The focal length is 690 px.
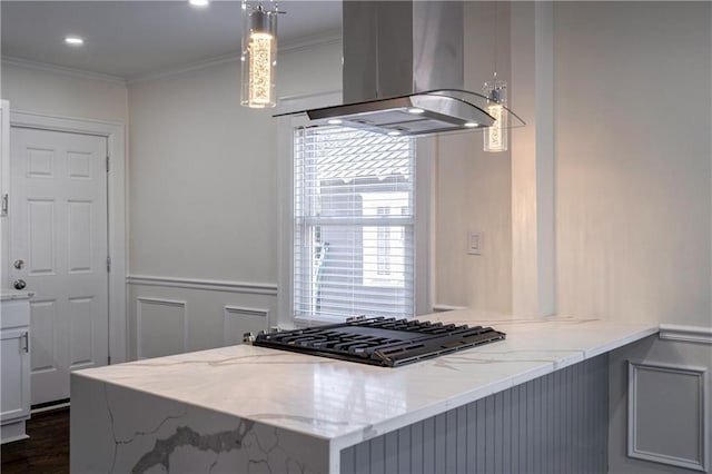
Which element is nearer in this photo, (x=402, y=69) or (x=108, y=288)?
(x=402, y=69)

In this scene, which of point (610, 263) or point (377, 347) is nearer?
point (377, 347)

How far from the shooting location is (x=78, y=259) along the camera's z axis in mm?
5301

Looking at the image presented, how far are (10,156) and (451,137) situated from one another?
127 inches

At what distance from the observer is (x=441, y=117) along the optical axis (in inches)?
94.3

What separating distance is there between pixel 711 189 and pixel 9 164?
4.32m

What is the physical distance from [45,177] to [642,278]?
4.17m

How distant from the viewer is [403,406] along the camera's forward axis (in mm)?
1558

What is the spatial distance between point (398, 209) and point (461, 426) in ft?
6.12

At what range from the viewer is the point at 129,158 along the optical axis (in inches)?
220

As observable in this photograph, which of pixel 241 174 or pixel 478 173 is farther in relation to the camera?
pixel 241 174

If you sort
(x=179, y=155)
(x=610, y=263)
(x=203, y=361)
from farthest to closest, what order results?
1. (x=179, y=155)
2. (x=610, y=263)
3. (x=203, y=361)

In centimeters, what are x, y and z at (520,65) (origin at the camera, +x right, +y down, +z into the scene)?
(75, -79, 315)

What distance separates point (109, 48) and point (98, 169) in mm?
1171

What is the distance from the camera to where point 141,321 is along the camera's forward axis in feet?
18.0

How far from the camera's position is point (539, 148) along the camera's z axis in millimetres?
3125

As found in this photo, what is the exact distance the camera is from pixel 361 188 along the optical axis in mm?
4070

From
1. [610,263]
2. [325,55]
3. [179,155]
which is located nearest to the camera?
[610,263]

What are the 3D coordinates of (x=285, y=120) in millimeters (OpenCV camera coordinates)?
(-453, -746, 4418)

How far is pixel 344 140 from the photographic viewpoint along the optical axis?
13.5ft

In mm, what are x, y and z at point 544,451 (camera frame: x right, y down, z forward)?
(735, 835, 2686)

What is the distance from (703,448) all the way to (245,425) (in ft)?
7.11

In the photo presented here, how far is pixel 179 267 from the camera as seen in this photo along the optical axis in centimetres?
521
